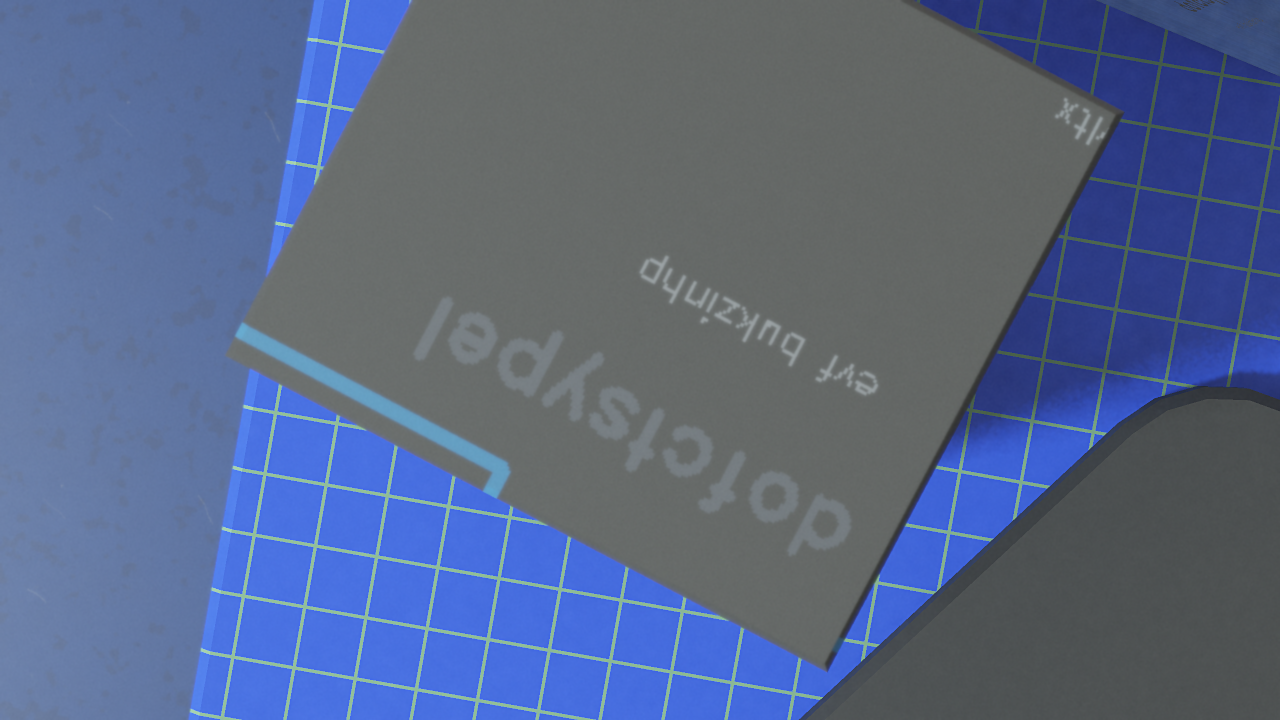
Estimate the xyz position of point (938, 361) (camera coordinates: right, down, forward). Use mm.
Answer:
(31, 0, 306)

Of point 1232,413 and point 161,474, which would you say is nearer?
point 1232,413

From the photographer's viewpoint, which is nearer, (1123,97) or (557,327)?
(557,327)

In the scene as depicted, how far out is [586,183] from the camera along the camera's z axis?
12.02 inches

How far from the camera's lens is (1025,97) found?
30.5 centimetres

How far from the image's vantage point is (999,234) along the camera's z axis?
1.002ft

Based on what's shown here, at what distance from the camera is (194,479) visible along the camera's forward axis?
4.767 ft

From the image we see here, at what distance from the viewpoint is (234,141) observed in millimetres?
1449

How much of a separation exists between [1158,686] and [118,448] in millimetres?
998

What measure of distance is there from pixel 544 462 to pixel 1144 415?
0.234 m

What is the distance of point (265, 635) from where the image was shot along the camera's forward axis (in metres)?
0.528

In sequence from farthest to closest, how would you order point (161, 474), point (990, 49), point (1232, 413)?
point (161, 474)
point (1232, 413)
point (990, 49)

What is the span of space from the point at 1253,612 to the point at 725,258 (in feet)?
0.790

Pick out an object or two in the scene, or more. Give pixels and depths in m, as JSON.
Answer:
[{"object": "box", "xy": [682, 274], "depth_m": 0.306}]

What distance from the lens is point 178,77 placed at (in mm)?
1448

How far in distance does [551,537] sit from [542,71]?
9.10 inches

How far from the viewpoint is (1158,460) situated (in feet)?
1.697

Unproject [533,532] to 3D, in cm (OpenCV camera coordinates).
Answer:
(-1.9, 3.1, 52.7)
